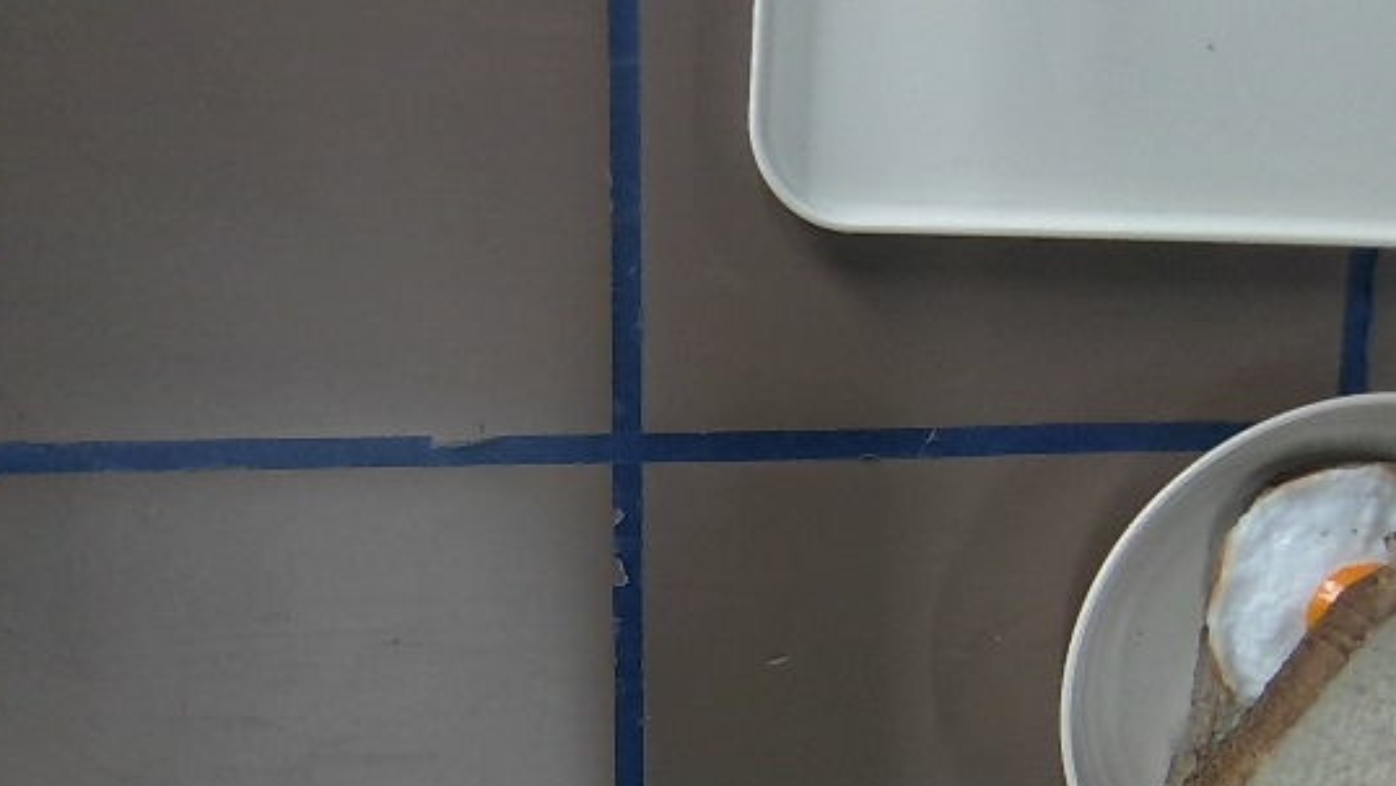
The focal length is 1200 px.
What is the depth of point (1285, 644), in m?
0.385
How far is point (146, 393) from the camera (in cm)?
39.2
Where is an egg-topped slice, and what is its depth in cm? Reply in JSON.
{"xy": [1309, 538], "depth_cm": 38.0}
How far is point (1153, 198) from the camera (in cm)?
38.3
